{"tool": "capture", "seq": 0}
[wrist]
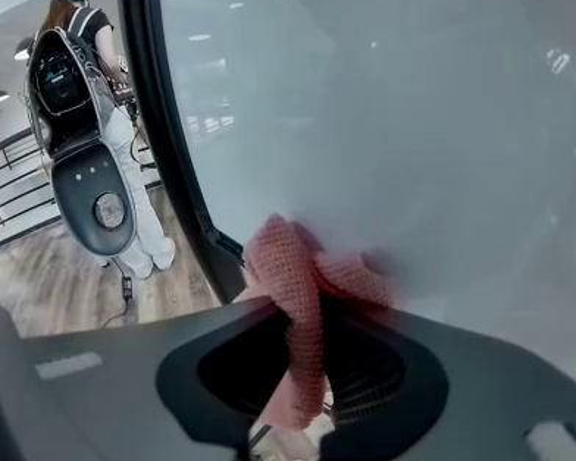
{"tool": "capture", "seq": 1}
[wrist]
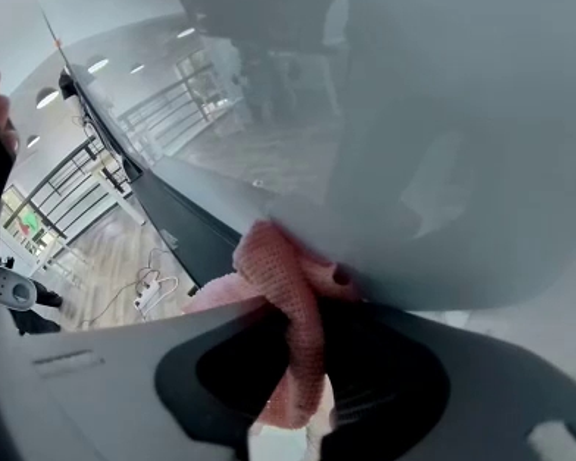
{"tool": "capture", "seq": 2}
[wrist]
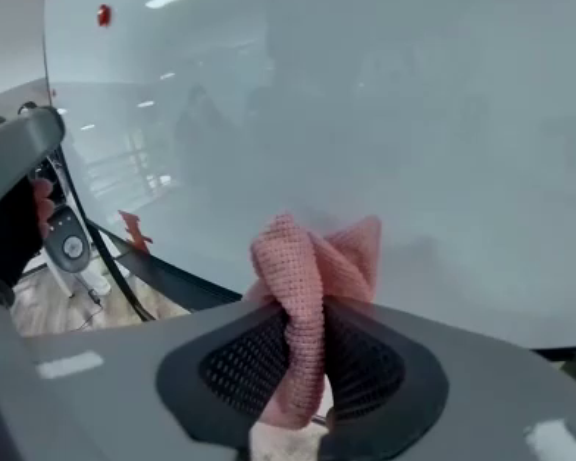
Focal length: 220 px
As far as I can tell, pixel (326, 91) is 12 centimeters from the camera.
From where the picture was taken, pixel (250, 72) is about 13 centimeters away.
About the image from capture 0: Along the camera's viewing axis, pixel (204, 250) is 22 centimeters out.
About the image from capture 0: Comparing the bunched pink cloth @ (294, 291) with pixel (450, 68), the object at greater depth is the bunched pink cloth @ (294, 291).
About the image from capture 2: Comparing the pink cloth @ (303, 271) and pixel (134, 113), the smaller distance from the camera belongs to the pink cloth @ (303, 271).
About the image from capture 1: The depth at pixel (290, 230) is 11 centimeters.
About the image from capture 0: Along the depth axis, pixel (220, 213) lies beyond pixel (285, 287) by 7 centimeters.
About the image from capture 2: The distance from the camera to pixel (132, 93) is 22 centimeters.
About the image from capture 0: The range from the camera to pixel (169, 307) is 108 centimeters.
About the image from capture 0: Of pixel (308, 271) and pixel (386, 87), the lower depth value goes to pixel (386, 87).
